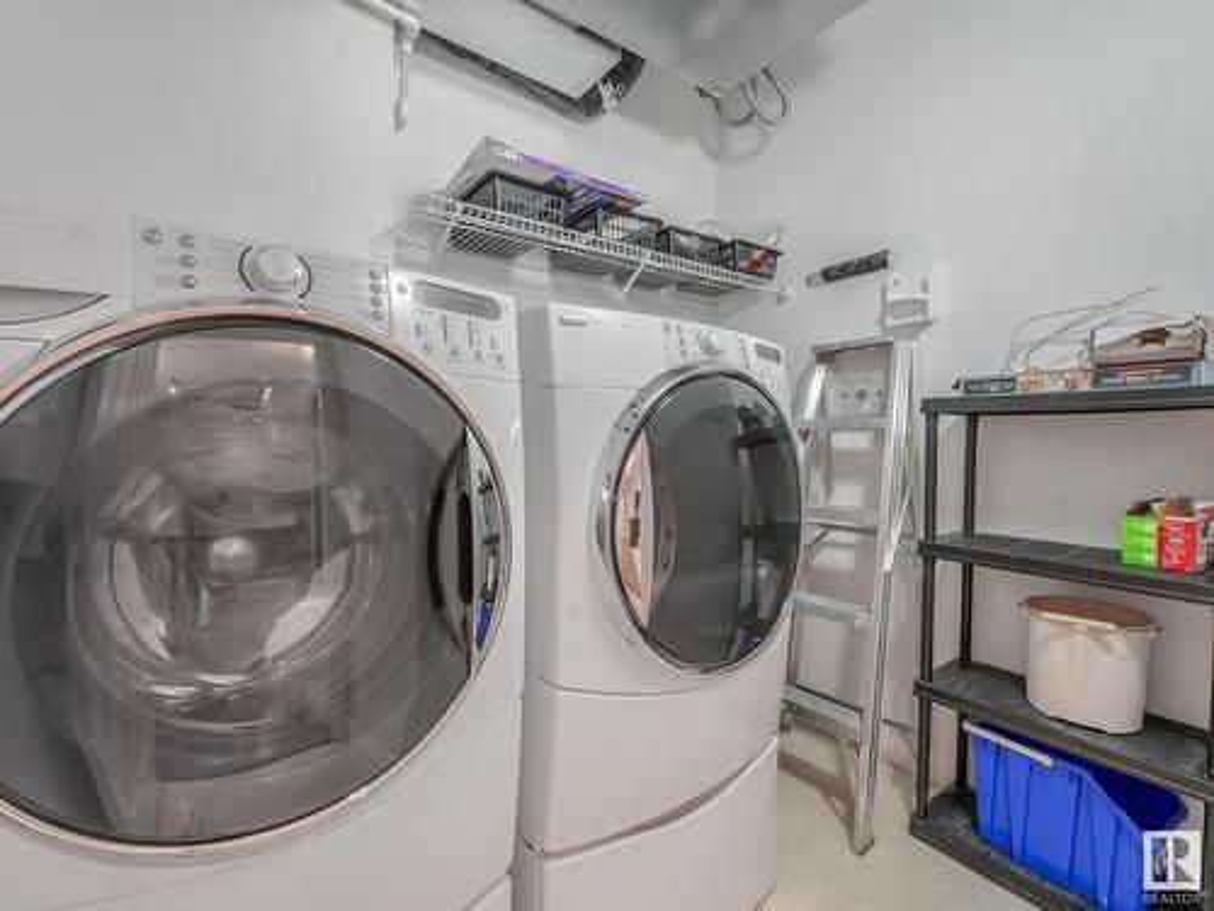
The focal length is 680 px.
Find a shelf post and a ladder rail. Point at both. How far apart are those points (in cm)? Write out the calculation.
Shelf post: at (926, 627), depth ≈ 163.7 cm
Ladder rail: at (882, 567), depth ≈ 165.6 cm
Difference across the image ≈ 17.2 cm
Depth difference = 165.6 − 163.7 = 1.9 cm
Straight-line distance = √(difference across the image² + depth difference²) = √(17.2² + 1.9²) = 17.3 cm
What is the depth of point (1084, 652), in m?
1.39
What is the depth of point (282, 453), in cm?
89.4
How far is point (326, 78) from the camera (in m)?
1.38
